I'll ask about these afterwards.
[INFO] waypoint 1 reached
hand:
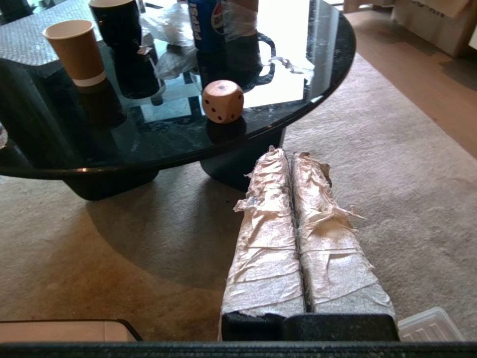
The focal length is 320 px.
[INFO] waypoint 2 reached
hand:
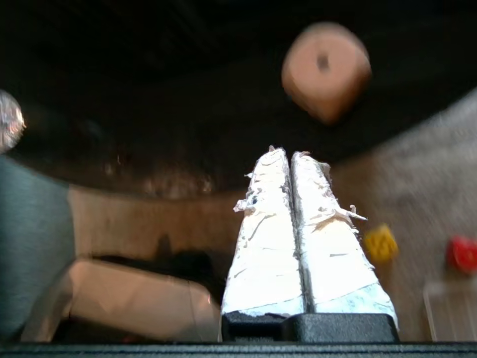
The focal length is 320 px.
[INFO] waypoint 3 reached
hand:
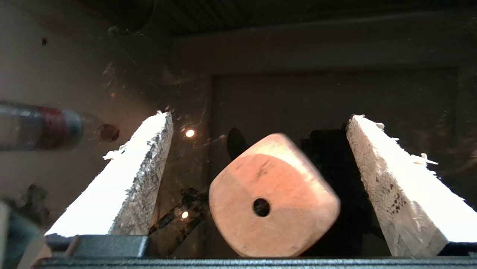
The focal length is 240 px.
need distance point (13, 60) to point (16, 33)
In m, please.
around 0.032 meters

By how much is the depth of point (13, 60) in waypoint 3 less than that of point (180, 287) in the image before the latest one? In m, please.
0.223 meters

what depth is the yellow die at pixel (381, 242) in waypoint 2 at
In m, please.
around 0.623 meters

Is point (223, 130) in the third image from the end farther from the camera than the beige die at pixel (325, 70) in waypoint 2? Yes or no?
yes

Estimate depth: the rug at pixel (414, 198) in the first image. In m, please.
around 0.932 meters

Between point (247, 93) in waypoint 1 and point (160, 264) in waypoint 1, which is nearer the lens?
point (247, 93) in waypoint 1

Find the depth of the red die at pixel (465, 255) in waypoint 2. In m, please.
around 0.571 meters

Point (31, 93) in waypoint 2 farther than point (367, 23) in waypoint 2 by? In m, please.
around 0.118 meters

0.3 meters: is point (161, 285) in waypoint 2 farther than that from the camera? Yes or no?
yes

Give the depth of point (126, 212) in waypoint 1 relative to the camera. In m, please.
around 0.986 meters

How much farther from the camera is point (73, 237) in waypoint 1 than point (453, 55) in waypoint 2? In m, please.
0.690 meters

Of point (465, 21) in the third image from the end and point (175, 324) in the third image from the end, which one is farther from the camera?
point (465, 21) in the third image from the end

